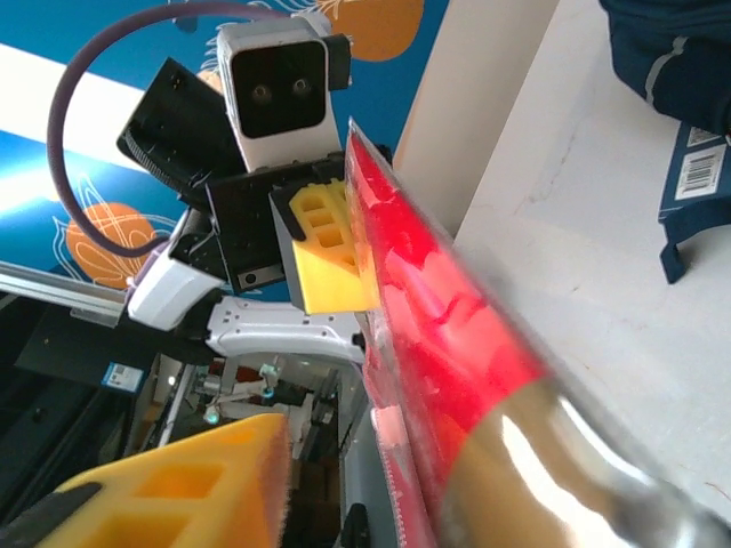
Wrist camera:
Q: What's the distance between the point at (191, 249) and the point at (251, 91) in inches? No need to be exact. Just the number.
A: 7
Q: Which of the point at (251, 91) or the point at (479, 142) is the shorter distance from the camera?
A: point at (251, 91)
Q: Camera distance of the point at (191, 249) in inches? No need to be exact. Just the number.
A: 14
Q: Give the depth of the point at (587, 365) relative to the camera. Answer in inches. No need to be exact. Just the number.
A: 14
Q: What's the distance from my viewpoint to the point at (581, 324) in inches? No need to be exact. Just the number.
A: 15
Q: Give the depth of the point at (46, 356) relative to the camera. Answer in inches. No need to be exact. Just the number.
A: 36
